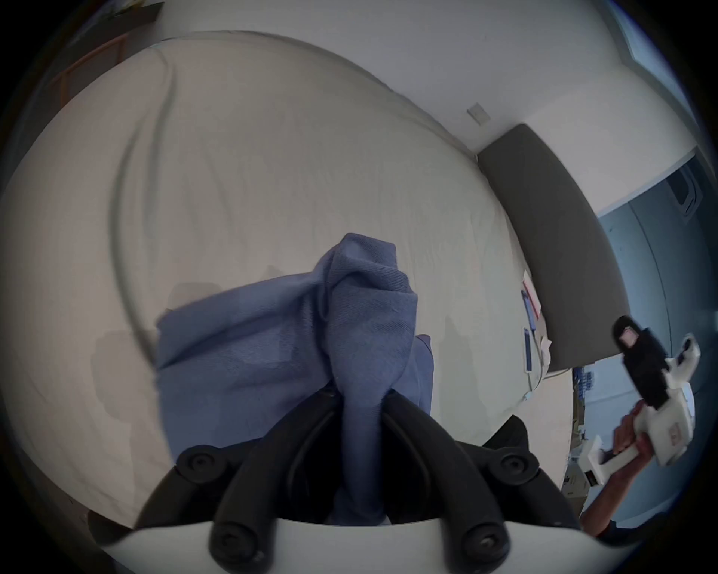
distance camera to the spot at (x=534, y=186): 86.6 cm.
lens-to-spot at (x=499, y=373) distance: 39.0 cm.
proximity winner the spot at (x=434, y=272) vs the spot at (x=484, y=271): The spot at (x=434, y=272).
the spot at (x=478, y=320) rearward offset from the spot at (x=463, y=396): 9.6 cm.
